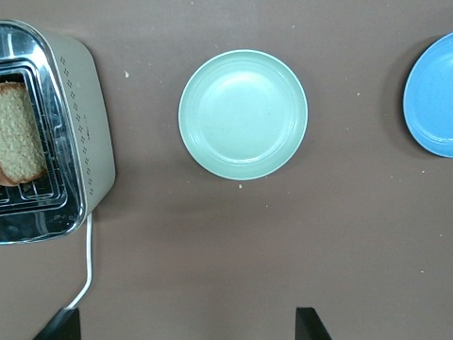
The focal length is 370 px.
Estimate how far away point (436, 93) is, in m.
0.575
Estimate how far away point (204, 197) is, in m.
0.619
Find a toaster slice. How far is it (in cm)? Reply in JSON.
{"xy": [5, 134], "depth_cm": 37.8}
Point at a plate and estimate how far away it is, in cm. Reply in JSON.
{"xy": [243, 107], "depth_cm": 57.5}
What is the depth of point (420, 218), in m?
0.641
